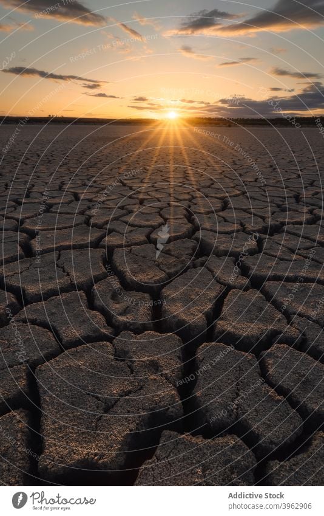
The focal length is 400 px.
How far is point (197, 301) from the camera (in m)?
0.954
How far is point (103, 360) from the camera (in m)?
0.790
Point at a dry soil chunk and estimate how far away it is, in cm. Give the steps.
Position in the image: (98, 411)
Opposite edges: (41, 428), (173, 389)
Size in the image = √((173 − 41)² + (428 − 389)²) = 138 px
Actual size ≈ 24.0 cm
Distance from the camera = focal length × actual size ÷ size in the image = 400 × 24.0 ÷ 138 = 69.6 cm
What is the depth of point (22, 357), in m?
0.790
